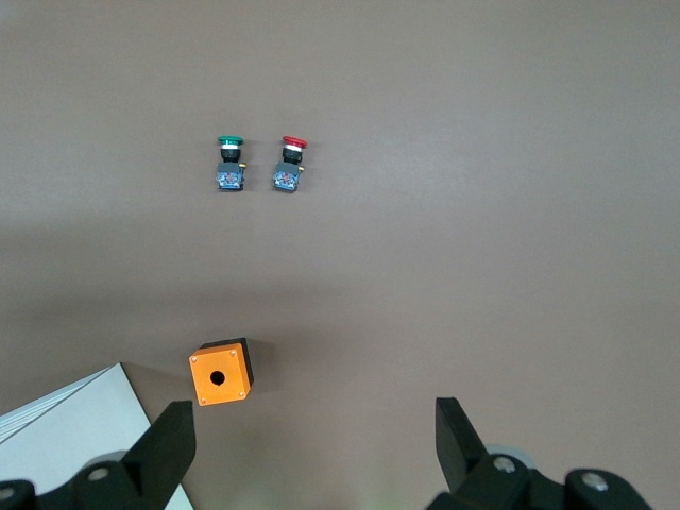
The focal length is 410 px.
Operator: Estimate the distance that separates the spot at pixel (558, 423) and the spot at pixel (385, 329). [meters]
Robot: 0.334 m
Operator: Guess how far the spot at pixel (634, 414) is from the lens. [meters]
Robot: 0.681 m
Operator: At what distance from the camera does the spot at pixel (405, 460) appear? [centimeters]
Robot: 68.9 cm
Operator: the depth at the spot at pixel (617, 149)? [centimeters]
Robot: 63.7 cm
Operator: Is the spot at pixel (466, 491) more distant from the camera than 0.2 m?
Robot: no
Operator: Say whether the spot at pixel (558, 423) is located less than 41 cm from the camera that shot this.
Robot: no
